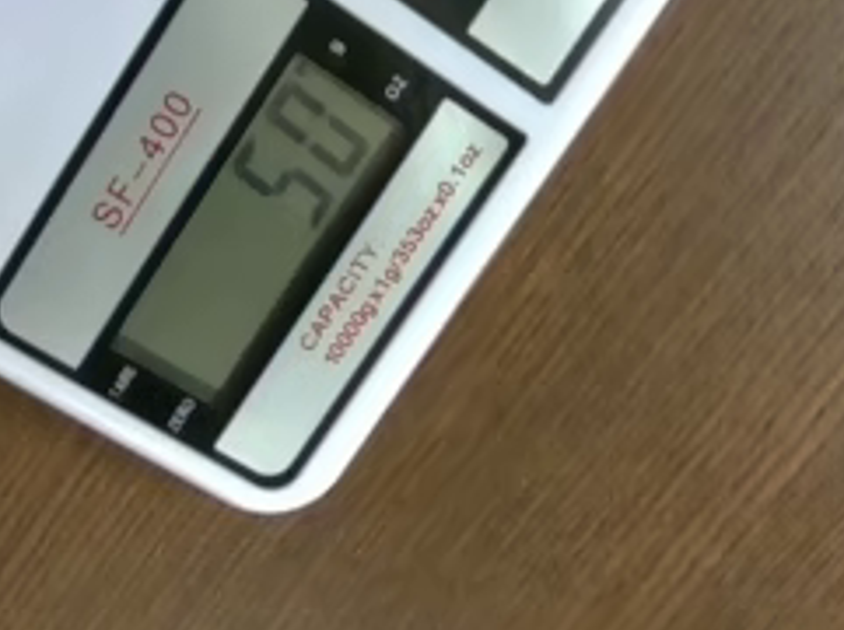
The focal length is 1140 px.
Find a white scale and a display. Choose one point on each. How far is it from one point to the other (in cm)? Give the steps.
White scale: at (152, 96), depth ≈ 16.5 cm
Display: at (285, 197), depth ≈ 17.1 cm
Gap in the image plane ≈ 2.4 cm
Depth gap = 17.1 − 16.5 = 0.6 cm
Straight-line distance = √(gap in the image plane² + depth gap²) = √(2.4² + 0.6²) = 2.5 cm
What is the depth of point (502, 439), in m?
0.20
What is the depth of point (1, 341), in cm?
17.2
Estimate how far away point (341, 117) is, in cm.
16.9
